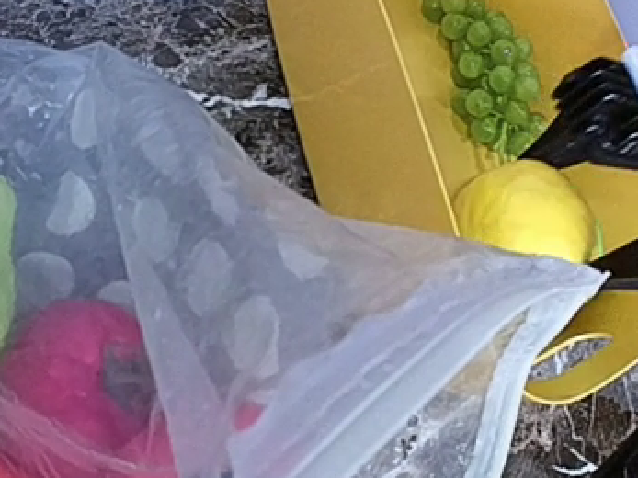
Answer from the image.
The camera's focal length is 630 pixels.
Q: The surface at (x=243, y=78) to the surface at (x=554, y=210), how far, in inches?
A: Best guess: 7.4in.
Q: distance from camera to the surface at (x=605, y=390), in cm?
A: 47.6cm.
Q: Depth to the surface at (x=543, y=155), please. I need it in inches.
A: About 12.0in.
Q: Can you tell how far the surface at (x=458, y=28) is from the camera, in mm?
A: Maybe 416mm.
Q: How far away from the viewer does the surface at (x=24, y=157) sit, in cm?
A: Approximately 27.0cm.
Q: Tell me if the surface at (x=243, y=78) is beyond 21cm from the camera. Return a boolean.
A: True
